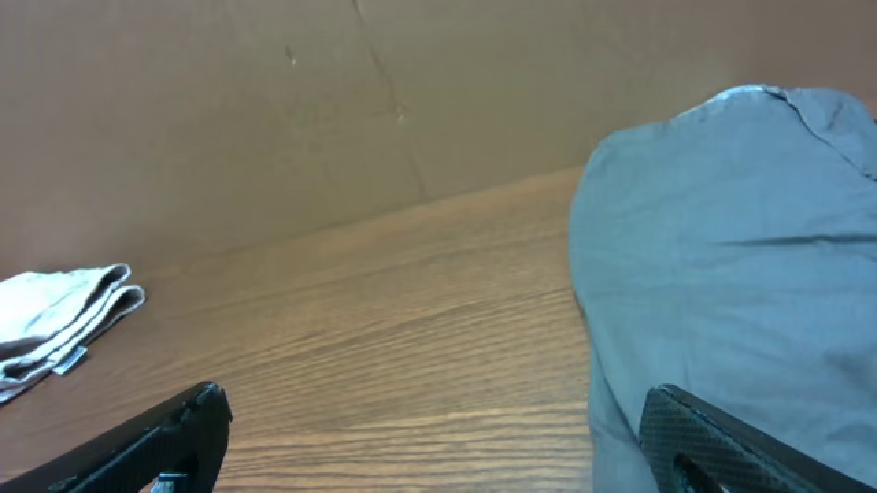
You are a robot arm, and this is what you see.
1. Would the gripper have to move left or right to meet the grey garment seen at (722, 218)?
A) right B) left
A
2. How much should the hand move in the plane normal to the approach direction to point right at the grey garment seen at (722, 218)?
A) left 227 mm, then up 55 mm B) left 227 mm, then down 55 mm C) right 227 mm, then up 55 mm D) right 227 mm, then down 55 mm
D
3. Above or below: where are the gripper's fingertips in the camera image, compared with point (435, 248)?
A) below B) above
A
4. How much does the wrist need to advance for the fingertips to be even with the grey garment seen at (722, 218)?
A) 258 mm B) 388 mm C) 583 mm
A
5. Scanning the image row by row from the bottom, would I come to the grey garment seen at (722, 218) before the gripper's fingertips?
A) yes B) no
B
